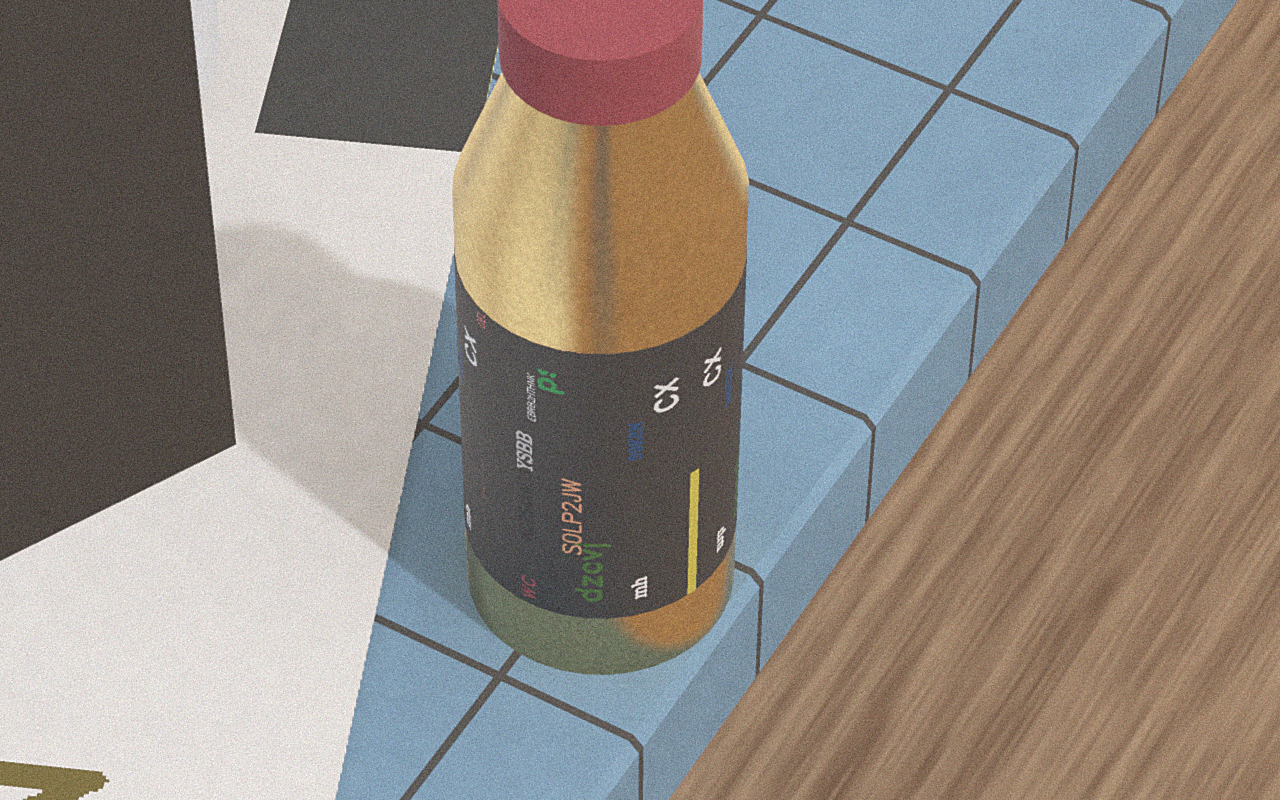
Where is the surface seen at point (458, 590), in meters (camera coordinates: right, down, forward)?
(-0.031, 0.032, 0.678)

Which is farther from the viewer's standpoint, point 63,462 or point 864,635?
point 864,635

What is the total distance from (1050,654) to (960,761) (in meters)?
0.066

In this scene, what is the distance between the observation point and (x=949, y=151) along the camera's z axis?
0.749 m

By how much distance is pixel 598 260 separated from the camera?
595 mm

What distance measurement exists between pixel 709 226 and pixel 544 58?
4.2 cm

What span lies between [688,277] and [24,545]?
0.405 ft

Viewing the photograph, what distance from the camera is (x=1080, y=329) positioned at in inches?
68.38

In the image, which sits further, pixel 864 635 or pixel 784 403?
pixel 864 635

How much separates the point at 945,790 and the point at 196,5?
0.886 m

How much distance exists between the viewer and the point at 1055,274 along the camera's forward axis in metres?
1.759

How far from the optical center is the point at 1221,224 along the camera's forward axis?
1.780m

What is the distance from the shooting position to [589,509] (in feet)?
2.081

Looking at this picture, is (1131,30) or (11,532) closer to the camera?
(11,532)

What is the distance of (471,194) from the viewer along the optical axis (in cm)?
60.4

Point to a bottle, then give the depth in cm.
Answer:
[600, 336], 60.4 cm

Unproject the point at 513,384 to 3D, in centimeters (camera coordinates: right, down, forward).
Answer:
(-1.9, -0.2, 61.9)

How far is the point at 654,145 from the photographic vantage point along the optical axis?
0.588 meters
